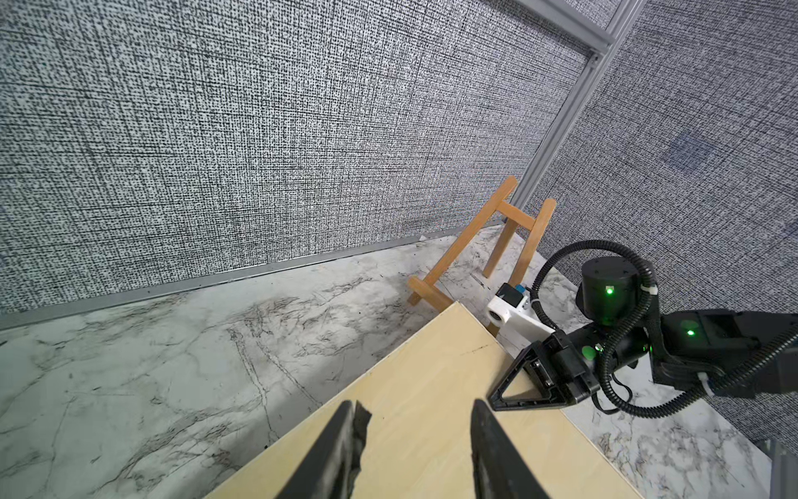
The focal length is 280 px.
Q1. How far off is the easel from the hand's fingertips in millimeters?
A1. 396

